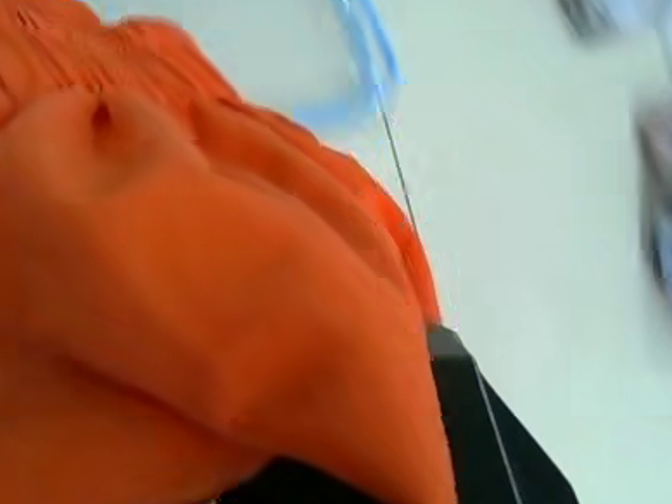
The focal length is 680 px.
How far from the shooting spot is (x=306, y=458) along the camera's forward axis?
0.195ft

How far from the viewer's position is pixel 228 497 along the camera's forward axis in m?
0.058

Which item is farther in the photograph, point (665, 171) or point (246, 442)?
point (665, 171)

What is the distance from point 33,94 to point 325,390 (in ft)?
0.179

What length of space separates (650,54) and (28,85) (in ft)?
1.816

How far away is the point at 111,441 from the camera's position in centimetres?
6.5

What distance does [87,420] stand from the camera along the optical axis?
66 millimetres

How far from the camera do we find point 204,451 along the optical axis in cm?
6.3

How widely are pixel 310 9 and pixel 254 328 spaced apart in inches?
11.90

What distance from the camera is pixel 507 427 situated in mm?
65

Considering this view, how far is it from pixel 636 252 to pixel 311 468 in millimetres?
470

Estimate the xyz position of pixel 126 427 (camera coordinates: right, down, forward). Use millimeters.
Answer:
(-20, 17, 65)

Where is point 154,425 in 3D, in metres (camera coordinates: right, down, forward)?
(-0.017, 0.017, 0.064)

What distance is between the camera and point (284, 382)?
6.0cm

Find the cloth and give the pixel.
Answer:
(126,365)

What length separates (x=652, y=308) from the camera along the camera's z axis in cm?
47.3
